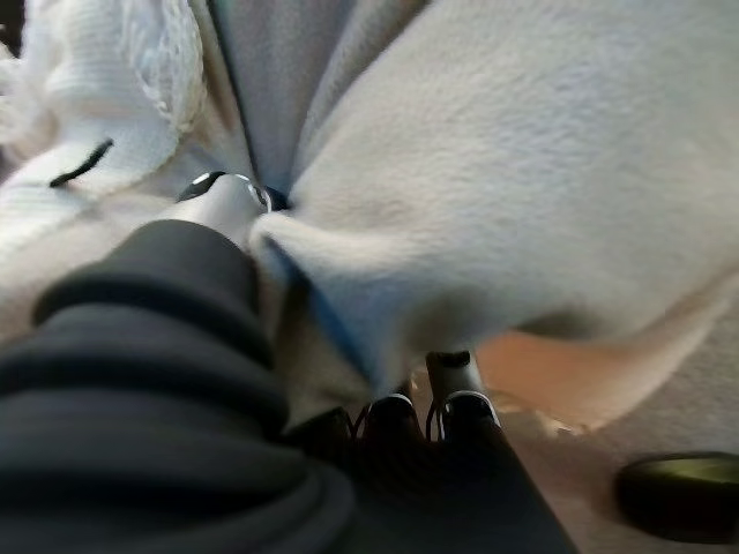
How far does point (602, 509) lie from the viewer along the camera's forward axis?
0.332 m

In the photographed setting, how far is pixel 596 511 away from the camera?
0.333 metres

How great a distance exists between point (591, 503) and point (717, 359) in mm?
169

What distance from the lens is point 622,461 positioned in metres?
0.334

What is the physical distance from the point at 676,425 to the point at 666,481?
4.9cm

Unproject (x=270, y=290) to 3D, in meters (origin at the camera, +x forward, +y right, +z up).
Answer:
(0.068, -0.014, -0.007)

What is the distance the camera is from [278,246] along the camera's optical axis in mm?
70

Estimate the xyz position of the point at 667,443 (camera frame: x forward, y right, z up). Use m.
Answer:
(0.324, 0.287, -0.167)

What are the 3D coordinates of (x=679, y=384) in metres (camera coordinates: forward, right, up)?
(0.327, 0.300, -0.116)

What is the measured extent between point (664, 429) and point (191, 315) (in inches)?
17.33

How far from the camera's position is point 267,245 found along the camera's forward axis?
0.069 m

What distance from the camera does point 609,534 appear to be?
0.327m

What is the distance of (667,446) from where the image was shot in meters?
0.323

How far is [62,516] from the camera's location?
35 mm

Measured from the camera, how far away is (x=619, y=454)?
0.335 metres
